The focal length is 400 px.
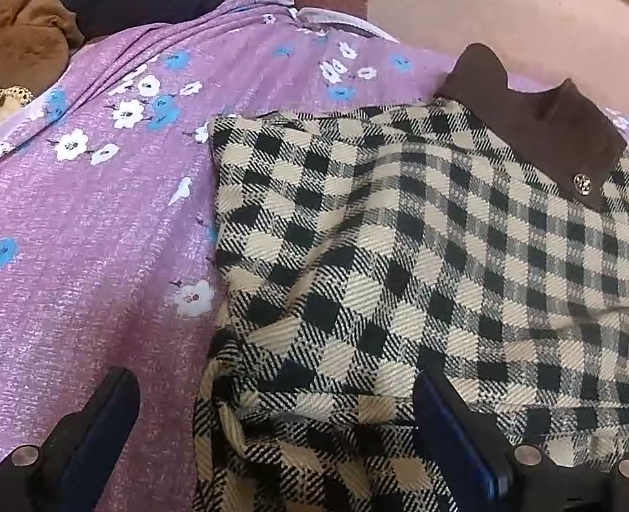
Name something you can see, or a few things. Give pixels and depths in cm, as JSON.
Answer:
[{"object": "purple floral sheet", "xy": [34, 247], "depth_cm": 19.5}]

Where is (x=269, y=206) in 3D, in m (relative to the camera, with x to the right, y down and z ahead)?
(-0.022, -0.024, 0.192)

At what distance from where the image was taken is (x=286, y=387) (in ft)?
0.445

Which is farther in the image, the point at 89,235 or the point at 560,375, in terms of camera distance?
the point at 89,235

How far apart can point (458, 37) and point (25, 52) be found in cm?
49.4

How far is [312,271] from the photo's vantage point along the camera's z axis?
0.527 ft

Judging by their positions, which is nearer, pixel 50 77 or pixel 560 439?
pixel 560 439

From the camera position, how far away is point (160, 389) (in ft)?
0.511

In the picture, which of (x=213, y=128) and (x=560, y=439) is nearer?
(x=560, y=439)

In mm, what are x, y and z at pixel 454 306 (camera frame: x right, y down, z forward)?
(65, 23, 174)

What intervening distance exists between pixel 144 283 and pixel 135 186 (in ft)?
0.251

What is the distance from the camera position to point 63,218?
21.1 cm

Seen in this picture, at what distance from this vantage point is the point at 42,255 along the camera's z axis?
0.192 metres

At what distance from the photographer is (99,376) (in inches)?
6.12

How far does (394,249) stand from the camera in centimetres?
16.7

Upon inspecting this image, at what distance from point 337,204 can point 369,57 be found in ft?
0.768

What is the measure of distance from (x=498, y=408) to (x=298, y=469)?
0.288ft

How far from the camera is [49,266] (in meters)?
0.189
